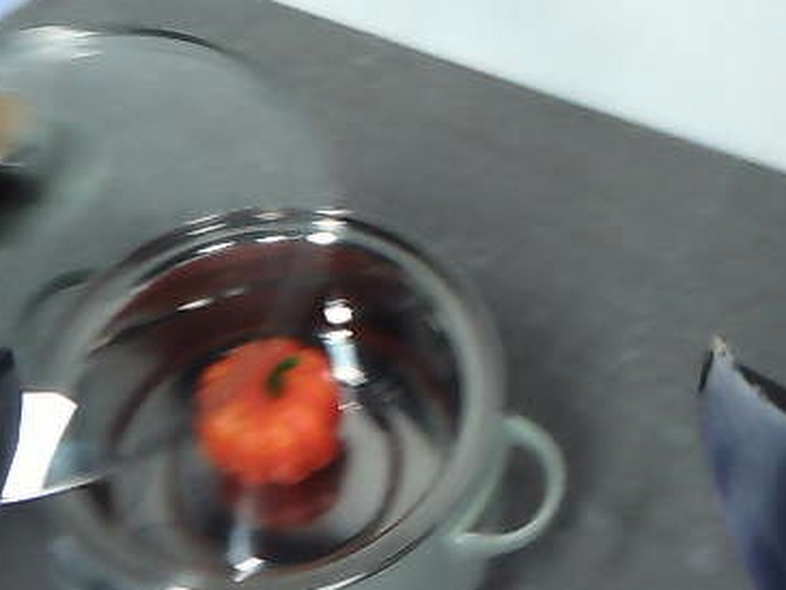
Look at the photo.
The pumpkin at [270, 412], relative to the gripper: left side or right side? left
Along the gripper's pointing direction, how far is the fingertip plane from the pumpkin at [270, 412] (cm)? 30.9 centimeters
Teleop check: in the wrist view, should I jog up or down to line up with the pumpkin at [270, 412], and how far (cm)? 21.6 centimeters down
